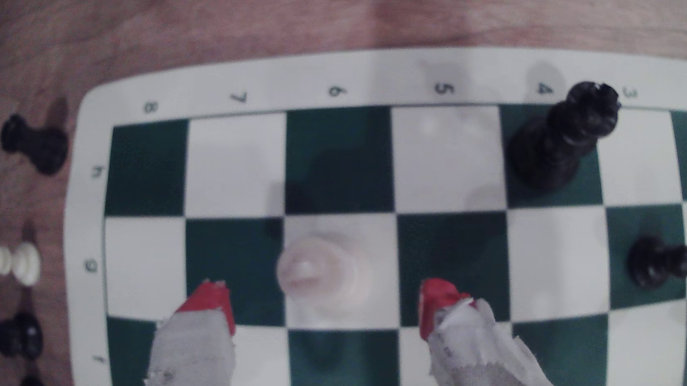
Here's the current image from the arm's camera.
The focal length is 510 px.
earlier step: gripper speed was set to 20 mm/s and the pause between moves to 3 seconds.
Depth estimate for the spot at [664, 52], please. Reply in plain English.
169 mm from the camera.
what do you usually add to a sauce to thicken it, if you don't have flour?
cornstarch mixed with cold water
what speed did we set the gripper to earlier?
it was set to 20 mm/s.
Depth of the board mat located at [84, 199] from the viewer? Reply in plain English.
It's 183 mm away.
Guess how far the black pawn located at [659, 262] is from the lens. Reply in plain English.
Roughly 141 mm.
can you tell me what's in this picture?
a gripper with red-tipped fingers is reaching over a green and white chess board with a pale piece and some black pieces on it, and a few more pieces lie off to the side.
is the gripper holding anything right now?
no, the fingers are open
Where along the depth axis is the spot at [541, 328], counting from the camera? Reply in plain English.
It's roughly 156 mm from the lens.
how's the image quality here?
a bit dim and blurry
